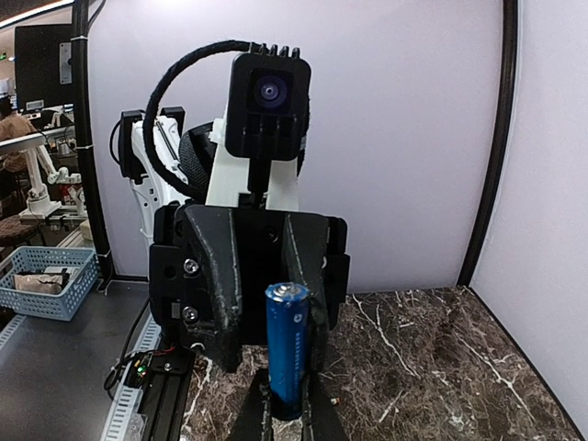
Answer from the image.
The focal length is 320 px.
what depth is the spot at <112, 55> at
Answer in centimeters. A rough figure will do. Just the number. 55
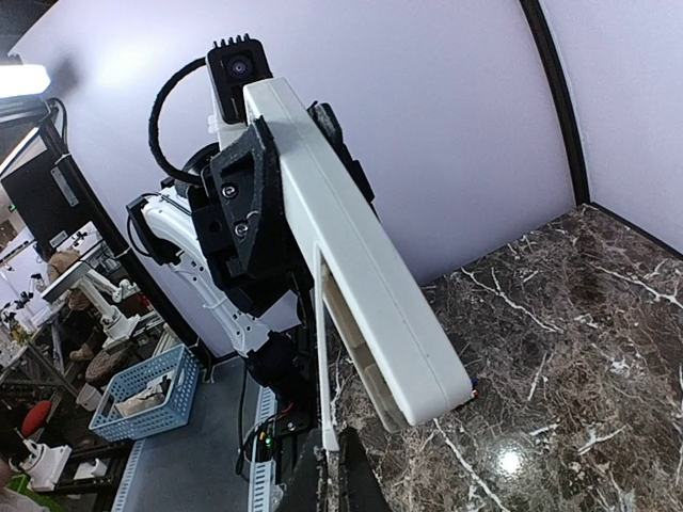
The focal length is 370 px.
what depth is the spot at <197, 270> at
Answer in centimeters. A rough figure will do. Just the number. 52
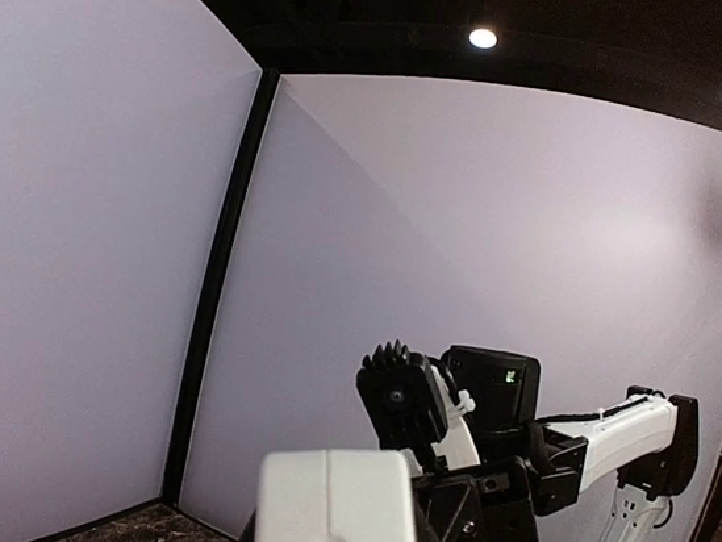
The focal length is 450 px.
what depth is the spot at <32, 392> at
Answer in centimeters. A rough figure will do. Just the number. 50
